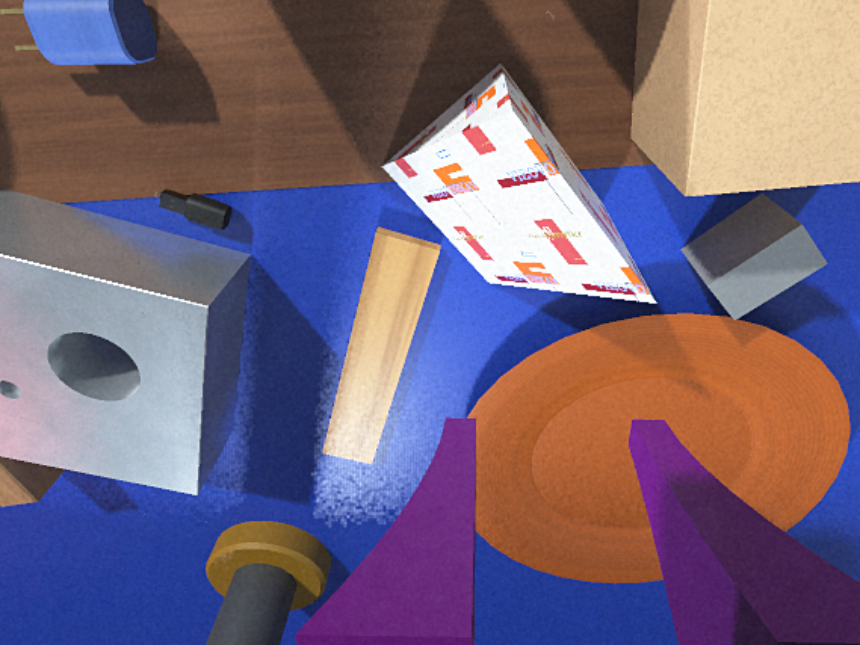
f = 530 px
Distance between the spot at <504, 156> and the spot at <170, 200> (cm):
17.4
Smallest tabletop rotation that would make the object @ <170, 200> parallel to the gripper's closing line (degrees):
21
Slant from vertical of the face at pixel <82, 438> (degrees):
90
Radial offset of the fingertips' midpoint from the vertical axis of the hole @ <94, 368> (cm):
21.3
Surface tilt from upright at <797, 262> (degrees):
90
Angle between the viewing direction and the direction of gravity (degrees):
34
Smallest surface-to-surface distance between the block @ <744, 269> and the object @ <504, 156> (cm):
5.0
